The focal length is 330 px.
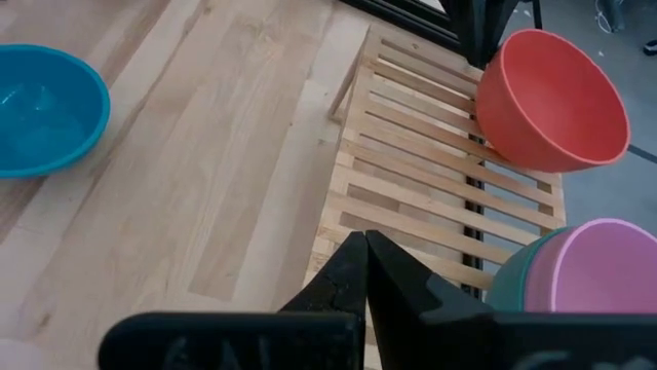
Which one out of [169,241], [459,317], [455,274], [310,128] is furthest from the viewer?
[310,128]

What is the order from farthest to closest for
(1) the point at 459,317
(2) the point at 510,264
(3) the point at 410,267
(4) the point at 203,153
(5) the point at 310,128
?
(5) the point at 310,128 → (4) the point at 203,153 → (2) the point at 510,264 → (3) the point at 410,267 → (1) the point at 459,317

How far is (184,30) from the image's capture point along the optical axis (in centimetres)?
49.2

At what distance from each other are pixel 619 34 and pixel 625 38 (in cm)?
5.7

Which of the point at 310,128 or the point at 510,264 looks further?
the point at 310,128

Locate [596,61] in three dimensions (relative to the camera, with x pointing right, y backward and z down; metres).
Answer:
(1.891, -2.355, -0.895)

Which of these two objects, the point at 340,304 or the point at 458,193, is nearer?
the point at 340,304

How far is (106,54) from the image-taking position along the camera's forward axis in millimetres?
442

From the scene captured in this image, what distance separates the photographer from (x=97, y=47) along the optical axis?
442mm

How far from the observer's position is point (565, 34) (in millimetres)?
2373

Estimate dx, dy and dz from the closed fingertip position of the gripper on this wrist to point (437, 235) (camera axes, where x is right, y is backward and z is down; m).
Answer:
(0.080, -0.178, 0.024)

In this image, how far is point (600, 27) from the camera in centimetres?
256.1

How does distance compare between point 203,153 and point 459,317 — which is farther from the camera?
point 203,153

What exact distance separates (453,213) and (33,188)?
1.444 ft

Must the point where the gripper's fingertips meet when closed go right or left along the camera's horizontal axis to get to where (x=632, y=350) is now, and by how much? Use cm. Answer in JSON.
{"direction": "right", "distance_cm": 2.2}

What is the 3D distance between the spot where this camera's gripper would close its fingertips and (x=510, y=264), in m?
0.176

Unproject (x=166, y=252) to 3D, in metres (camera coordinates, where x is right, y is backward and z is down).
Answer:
(-0.187, -0.374, 0.075)

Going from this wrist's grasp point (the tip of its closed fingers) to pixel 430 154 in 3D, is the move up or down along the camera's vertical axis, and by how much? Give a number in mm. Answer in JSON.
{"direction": "up", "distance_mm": 49}

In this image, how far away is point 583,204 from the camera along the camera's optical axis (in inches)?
69.70

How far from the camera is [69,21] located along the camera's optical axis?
0.444 meters

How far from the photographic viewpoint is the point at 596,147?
0.308 metres

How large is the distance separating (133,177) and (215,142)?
4.14 inches

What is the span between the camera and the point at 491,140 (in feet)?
1.057

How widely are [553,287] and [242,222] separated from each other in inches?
12.85

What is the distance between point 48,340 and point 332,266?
1.252ft

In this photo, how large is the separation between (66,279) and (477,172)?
43.2 cm

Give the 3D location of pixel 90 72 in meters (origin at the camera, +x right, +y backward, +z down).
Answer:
(-0.261, -0.356, -0.123)
